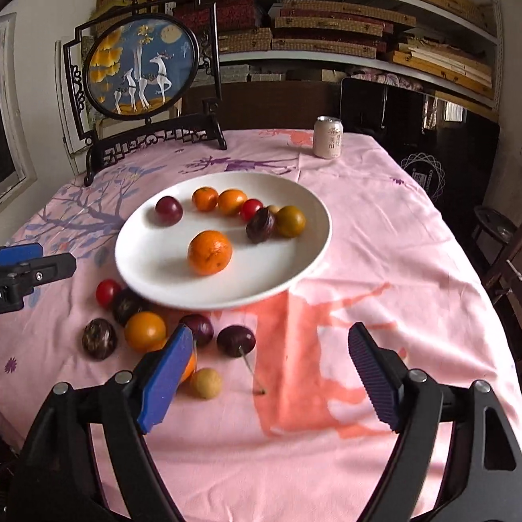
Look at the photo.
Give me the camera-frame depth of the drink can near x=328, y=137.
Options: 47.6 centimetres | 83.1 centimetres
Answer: 47.6 centimetres
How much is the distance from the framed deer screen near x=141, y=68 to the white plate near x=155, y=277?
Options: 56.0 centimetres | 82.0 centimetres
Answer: 56.0 centimetres
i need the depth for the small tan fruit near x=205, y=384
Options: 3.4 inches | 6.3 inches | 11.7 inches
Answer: 6.3 inches
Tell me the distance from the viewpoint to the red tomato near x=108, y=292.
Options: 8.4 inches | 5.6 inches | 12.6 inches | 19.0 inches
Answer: 8.4 inches
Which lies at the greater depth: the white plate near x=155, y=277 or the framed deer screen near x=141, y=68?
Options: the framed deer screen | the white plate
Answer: the framed deer screen
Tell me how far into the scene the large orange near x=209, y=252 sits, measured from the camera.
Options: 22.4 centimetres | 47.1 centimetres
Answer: 22.4 centimetres
